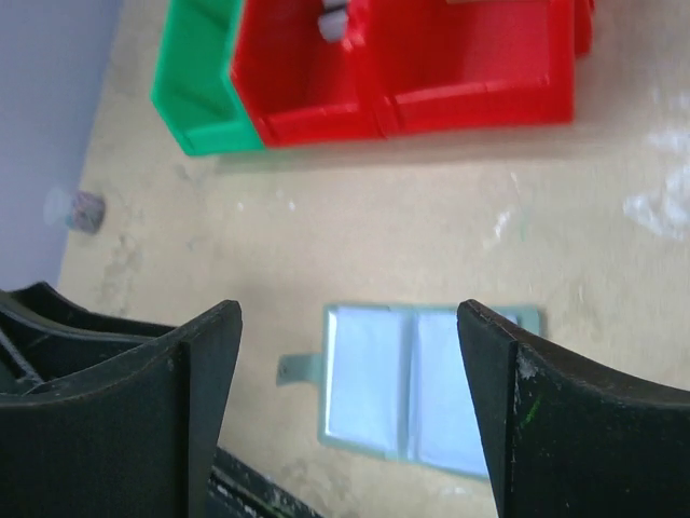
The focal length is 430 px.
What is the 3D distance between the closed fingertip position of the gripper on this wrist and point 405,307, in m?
0.152

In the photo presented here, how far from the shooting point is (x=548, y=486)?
0.263ft

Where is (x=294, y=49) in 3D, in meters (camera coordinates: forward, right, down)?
(0.362, -0.049, -0.185)

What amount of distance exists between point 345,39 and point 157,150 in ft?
1.201

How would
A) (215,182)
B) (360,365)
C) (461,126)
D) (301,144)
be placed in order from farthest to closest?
(215,182) > (301,144) > (360,365) > (461,126)

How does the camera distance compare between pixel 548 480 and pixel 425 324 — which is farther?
pixel 425 324

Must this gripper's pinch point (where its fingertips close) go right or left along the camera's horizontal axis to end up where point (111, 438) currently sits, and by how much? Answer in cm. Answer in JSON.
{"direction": "left", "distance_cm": 3.8}

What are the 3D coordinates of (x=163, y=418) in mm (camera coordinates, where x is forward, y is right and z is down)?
(86, -39, 32)

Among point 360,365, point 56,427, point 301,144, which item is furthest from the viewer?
point 301,144

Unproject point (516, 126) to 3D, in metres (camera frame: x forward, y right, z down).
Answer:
(0.269, 0.105, -0.088)

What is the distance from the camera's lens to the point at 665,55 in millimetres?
227

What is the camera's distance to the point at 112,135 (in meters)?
0.619

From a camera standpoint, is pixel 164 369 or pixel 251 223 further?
pixel 251 223

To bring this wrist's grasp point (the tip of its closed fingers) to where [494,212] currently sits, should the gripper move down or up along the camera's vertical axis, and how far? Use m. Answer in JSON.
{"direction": "up", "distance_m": 0.049}

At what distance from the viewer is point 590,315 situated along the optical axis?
0.755ft

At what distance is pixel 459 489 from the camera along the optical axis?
258mm

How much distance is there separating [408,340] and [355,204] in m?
0.117

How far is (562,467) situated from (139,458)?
0.077 metres

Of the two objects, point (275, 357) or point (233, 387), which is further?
point (233, 387)

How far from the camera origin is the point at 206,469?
111mm

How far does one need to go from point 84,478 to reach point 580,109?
28.4 centimetres

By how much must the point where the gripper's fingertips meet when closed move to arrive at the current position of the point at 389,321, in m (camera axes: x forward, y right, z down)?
(0.142, 0.027, 0.023)

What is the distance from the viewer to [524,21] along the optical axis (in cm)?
27.3

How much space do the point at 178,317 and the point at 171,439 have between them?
393mm

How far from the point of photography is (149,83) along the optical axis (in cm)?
57.5

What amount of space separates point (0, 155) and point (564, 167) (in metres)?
0.733

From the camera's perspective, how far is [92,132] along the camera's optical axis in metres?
0.666
